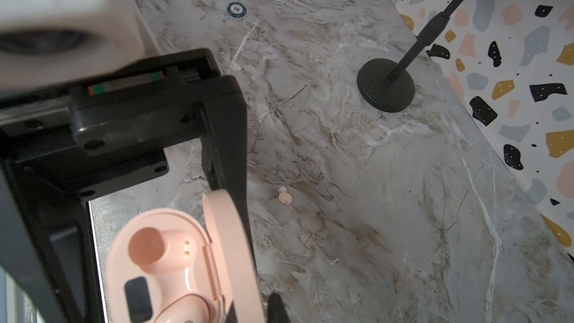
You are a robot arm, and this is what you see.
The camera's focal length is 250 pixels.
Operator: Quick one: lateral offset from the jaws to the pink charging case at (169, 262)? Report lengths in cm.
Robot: It's 3.5 cm to the left.
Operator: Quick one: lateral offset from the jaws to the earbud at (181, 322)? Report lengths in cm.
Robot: It's 2.7 cm to the left.
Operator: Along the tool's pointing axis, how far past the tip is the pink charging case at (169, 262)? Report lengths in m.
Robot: Around 0.013 m forward.
